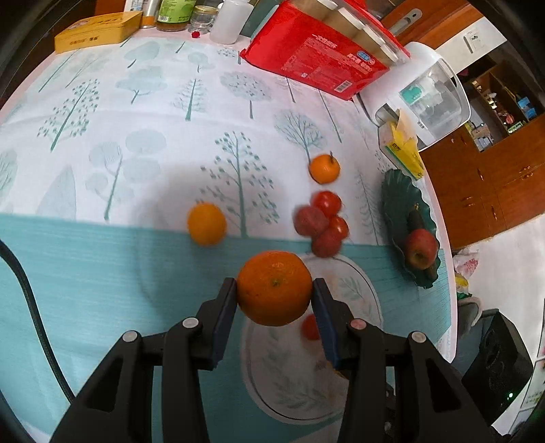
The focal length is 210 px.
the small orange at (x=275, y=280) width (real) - 4 cm
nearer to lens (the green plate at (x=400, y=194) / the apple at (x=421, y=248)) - the apple
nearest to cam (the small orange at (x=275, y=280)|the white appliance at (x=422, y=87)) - the small orange
